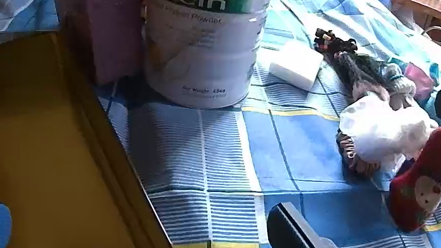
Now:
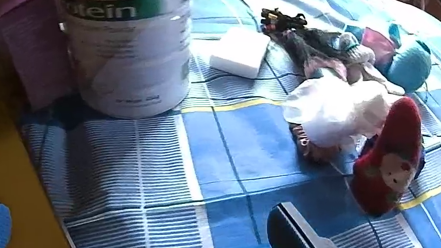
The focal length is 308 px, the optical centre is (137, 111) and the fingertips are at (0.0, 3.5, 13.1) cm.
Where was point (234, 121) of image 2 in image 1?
[289, 126]
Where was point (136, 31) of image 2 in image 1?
[219, 24]
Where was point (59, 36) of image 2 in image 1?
[137, 16]
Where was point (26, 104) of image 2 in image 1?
[91, 78]
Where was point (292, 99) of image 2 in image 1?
[350, 112]
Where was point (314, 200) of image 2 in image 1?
[355, 208]
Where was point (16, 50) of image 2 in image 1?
[96, 21]
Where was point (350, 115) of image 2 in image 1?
[397, 134]
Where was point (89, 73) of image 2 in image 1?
[164, 56]
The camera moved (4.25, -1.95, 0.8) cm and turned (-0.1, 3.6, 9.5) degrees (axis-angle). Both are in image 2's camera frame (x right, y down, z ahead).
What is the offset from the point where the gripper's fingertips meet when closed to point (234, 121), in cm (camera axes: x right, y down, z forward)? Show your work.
Same point in image 1: (289, 126)
Lens distortion: too large to triangulate
Estimated depth ≈ 28.7 cm
Right of the camera ≈ 9.4 cm
Down from the camera ≈ 1.0 cm
From the fingertips = (right, down, depth) − fingertips = (9.4, 1.0, 28.7) − (0.0, 3.5, 13.1) = (9.4, -2.5, 15.6) cm
Between the fingers? no
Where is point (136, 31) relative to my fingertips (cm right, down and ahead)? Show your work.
Same point in image 1: (219, 24)
Lens distortion: too large to triangulate
Estimated depth ≈ 24.0 cm
Right of the camera ≈ -0.1 cm
Down from the camera ≈ -6.4 cm
From the fingertips = (right, down, depth) − fingertips = (-0.1, -6.4, 24.0) − (0.0, 3.5, 13.1) = (-0.1, -9.9, 10.9) cm
Between the fingers? no
